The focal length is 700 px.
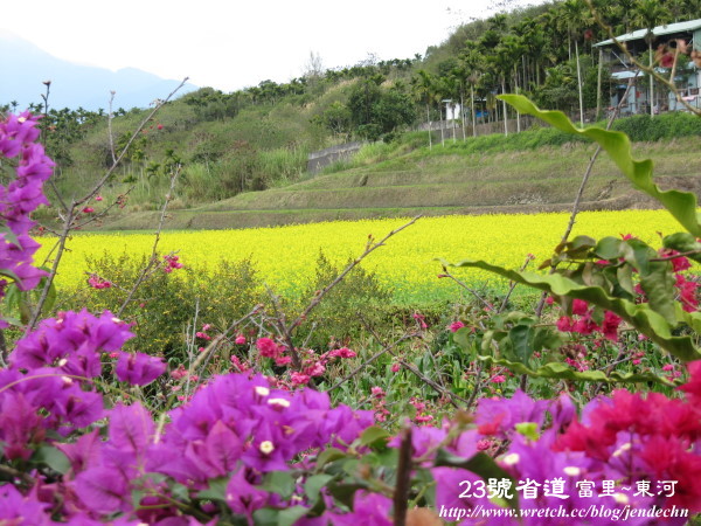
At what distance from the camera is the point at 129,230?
73.1 ft

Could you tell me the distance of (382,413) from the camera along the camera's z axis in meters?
2.26

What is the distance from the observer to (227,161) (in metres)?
34.4

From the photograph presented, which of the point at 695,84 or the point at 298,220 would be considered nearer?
the point at 298,220

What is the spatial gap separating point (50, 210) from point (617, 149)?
81.2 feet

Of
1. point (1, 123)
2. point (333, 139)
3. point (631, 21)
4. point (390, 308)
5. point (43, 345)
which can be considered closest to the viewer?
point (43, 345)

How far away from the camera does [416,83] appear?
1427 inches

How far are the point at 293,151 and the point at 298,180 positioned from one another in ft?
18.9

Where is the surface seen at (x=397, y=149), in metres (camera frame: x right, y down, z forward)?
(2.25, -5.41, 33.34)

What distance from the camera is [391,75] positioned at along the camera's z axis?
57.9 m

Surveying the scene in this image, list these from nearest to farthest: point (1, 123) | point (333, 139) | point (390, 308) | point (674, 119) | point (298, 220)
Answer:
point (1, 123), point (390, 308), point (298, 220), point (674, 119), point (333, 139)

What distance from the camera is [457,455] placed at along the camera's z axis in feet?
1.78

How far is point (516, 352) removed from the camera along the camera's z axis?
1405 millimetres

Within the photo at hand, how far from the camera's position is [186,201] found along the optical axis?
1232 inches

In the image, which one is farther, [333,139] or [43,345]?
[333,139]

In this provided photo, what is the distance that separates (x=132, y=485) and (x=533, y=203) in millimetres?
20446

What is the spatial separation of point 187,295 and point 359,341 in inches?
54.3

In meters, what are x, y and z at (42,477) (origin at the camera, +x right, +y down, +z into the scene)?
(-0.28, 0.19, 0.63)

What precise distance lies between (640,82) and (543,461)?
107 feet

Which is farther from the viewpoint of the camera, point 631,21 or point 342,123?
point 342,123

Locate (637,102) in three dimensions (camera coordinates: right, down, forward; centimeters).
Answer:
(1271, -712, 3111)

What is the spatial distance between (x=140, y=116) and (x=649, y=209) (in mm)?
46709

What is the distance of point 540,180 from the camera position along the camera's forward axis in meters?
22.7
